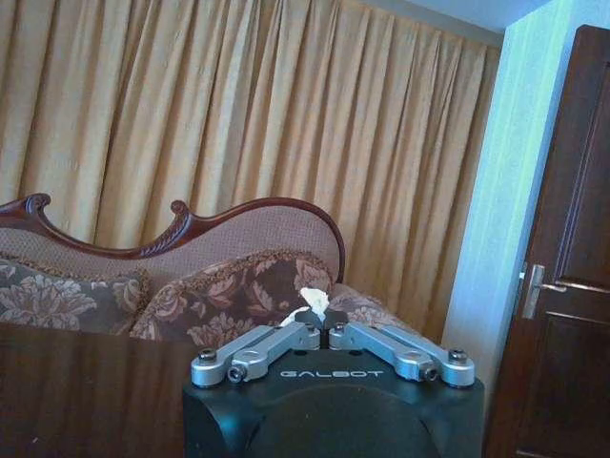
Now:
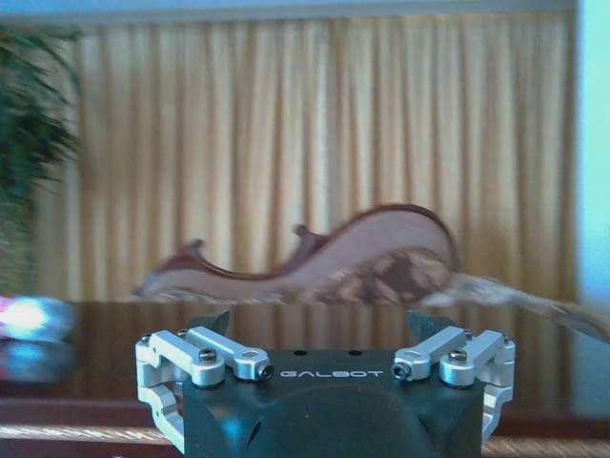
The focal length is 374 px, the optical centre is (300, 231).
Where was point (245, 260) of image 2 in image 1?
[109, 233]
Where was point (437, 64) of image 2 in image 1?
[365, 60]
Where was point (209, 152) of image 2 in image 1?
[85, 87]
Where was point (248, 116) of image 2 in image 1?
[144, 58]
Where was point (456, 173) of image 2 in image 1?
[360, 178]
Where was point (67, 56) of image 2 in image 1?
out of view
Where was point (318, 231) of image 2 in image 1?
[201, 213]
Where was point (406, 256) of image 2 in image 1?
[290, 259]
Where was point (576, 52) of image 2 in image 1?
[488, 89]
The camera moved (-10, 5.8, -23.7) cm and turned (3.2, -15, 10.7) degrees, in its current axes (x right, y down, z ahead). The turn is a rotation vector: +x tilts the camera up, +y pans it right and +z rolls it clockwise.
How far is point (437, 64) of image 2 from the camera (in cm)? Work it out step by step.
Same point in image 1: (365, 60)
Lens distortion: small
With the camera's turn undone = (365, 60) rotated by (-3.2, 15, -10.7) degrees = (436, 55)
Parallax in y = 55 - 64 = -9 px, too small to triangulate
Estimated depth ≈ 248.7 cm
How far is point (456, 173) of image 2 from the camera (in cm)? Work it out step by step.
Same point in image 1: (360, 178)
Lens distortion: small
With the camera's turn undone = (360, 178) rotated by (-3.2, 15, -10.7) degrees = (456, 175)
Parallax in y = 175 - 173 = 2 px, too small to triangulate
Estimated depth ≈ 247.6 cm
